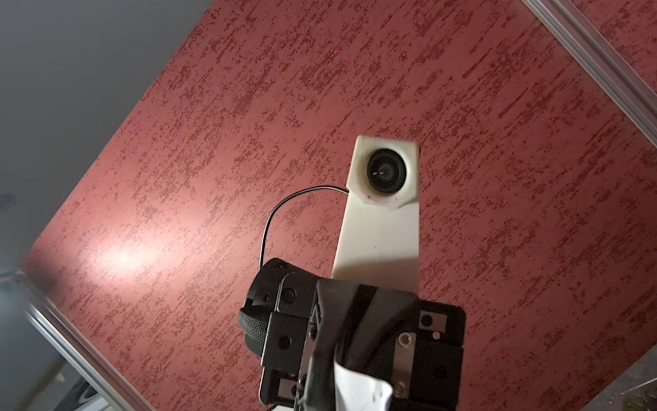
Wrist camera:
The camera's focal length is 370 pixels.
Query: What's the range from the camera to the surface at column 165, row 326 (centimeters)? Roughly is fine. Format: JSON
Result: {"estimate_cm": 76}
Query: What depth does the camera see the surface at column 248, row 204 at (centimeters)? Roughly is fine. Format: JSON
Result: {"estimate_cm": 72}
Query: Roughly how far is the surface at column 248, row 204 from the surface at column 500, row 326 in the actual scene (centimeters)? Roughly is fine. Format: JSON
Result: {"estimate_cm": 51}
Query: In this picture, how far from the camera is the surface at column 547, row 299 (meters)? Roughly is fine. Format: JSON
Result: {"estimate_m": 0.60}
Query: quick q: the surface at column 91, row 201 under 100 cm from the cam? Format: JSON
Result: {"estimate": true}
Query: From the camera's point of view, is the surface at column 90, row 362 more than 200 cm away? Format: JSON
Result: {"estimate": false}
